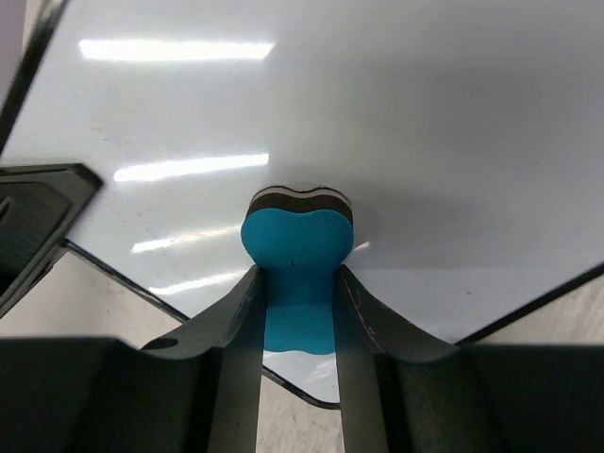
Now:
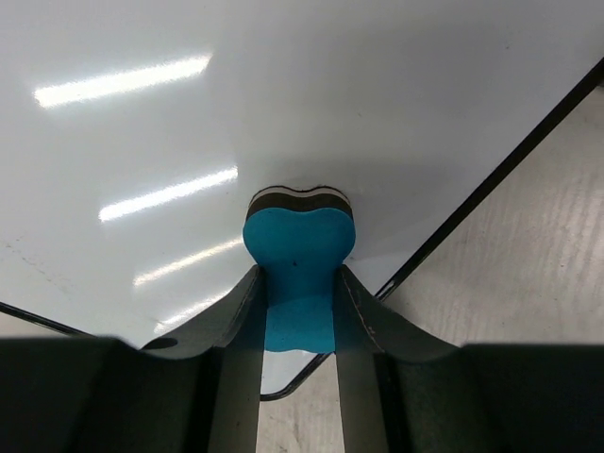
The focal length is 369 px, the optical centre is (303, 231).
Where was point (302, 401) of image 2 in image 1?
hidden
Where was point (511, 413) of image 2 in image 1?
on the gripper
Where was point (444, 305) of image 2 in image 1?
hidden
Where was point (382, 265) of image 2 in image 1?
[490, 308]
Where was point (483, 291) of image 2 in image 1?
hidden
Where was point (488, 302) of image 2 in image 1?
hidden
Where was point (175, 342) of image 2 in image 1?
on the gripper
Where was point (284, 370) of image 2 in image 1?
hidden
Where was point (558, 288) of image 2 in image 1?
out of view
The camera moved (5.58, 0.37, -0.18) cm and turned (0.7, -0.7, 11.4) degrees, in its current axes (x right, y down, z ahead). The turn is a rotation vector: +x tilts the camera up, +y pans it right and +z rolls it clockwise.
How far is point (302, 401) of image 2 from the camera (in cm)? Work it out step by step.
In image 1: hidden, so can't triangulate
Depth by eye ≈ 23.4 cm
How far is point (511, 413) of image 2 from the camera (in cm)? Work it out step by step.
In image 1: it moves with the camera, so can't triangulate
Depth by eye ≈ 3.1 cm
